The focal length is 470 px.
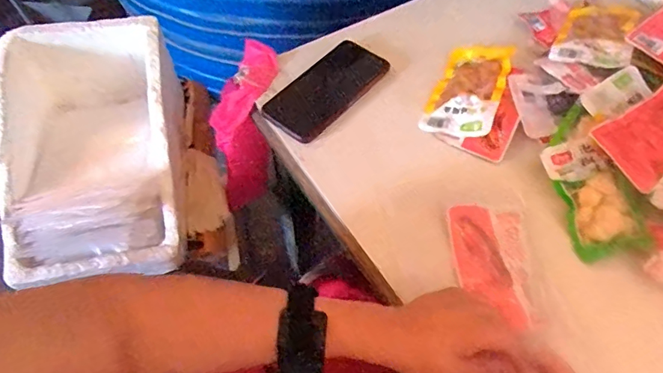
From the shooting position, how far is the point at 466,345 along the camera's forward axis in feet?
1.17

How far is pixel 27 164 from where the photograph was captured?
0.65 metres

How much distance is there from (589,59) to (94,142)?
26.02 inches

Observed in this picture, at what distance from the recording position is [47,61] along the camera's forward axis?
650 mm

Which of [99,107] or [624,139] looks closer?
[624,139]

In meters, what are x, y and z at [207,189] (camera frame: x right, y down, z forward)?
(-0.191, 0.004, 0.722)

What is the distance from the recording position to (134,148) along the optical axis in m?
0.65

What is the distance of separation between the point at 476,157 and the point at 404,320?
0.757ft

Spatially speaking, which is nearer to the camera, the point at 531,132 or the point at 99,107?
the point at 531,132

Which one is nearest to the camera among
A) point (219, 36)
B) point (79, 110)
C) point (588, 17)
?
point (588, 17)

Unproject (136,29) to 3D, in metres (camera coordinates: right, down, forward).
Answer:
(-0.275, -0.221, 0.660)

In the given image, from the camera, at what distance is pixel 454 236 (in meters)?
0.46

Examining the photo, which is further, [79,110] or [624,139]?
[79,110]

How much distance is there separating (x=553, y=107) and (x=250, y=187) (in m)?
0.39

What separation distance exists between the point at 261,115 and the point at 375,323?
0.974 feet

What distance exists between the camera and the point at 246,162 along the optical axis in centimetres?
61.0

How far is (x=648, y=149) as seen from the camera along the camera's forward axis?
465 millimetres

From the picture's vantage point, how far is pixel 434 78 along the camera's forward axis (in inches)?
23.40

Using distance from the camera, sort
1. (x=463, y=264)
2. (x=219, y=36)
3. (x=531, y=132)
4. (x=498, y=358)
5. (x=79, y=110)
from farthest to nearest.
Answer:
(x=219, y=36) → (x=79, y=110) → (x=531, y=132) → (x=463, y=264) → (x=498, y=358)

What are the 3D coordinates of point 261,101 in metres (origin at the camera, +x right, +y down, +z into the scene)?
(-0.085, -0.103, 0.569)

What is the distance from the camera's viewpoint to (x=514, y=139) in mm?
529

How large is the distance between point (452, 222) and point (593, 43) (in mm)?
282

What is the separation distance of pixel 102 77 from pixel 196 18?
1.156ft
